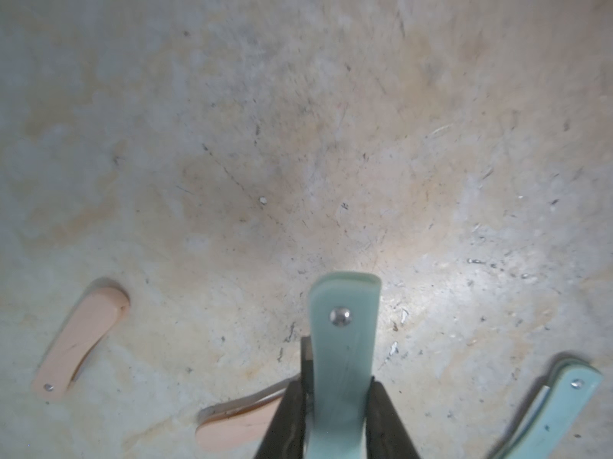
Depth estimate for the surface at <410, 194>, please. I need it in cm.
Somewhere near 13.3 cm.
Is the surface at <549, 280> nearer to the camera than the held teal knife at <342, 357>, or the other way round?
That's the held teal knife at <342, 357>.
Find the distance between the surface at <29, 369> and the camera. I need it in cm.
Maybe 19.2 cm.
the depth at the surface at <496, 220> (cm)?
About 12.9 cm.
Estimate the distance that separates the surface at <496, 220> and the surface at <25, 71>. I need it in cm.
The distance is about 25.6 cm.
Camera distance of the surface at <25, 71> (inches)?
Around 5.9 in.
